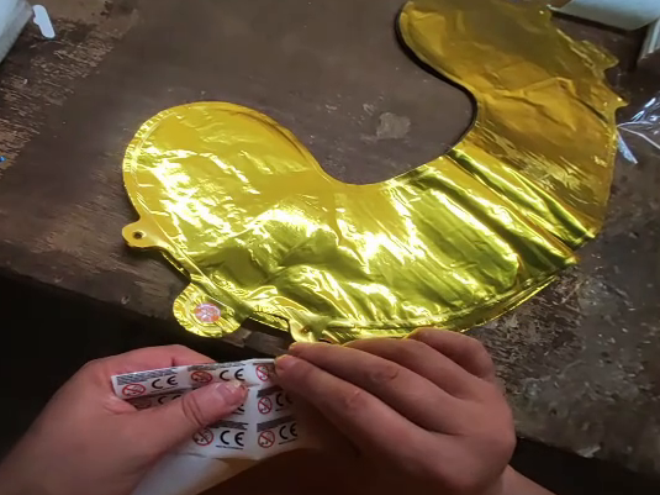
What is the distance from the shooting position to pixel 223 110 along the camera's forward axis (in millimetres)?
269

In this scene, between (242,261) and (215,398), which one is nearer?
(215,398)

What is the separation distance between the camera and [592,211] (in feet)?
1.190

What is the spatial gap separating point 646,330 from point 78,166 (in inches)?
17.04

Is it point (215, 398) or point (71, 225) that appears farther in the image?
point (71, 225)

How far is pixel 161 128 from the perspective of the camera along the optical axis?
0.798ft

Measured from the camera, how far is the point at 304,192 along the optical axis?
27.1 centimetres

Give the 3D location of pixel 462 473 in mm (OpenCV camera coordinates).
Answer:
(44, 100, 133)

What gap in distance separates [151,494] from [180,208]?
0.198 meters

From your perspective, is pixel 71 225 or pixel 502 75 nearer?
pixel 71 225

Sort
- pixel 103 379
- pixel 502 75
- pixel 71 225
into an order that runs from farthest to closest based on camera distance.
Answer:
pixel 502 75 → pixel 71 225 → pixel 103 379

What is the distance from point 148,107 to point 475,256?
256 millimetres

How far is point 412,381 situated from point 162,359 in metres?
0.107

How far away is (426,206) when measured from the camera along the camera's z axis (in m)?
0.300

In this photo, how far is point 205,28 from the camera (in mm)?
299

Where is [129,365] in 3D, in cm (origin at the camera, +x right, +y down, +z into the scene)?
(-9.0, 7.0, 15.5)

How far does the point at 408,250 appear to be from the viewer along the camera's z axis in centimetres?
28.5

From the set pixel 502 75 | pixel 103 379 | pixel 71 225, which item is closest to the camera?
pixel 103 379

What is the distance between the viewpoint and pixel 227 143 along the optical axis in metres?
0.261

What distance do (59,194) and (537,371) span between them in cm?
34.7

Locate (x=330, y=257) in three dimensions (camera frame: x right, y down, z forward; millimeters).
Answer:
(-1, 9, 259)

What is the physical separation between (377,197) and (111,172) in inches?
6.96

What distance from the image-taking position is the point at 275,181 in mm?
264
